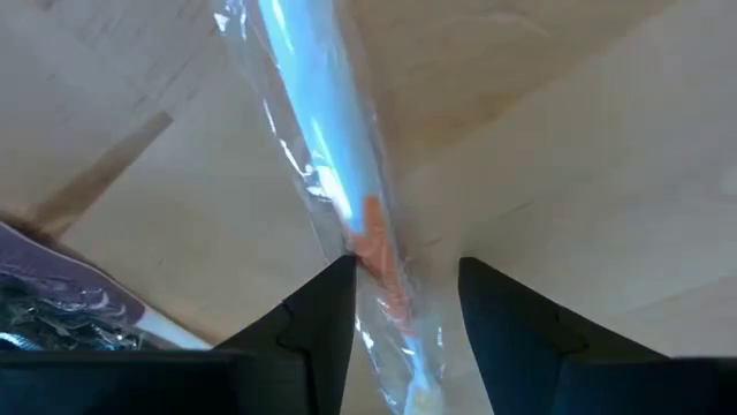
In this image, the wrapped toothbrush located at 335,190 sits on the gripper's left.
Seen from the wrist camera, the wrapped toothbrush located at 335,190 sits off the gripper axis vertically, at 2.7 cm up.
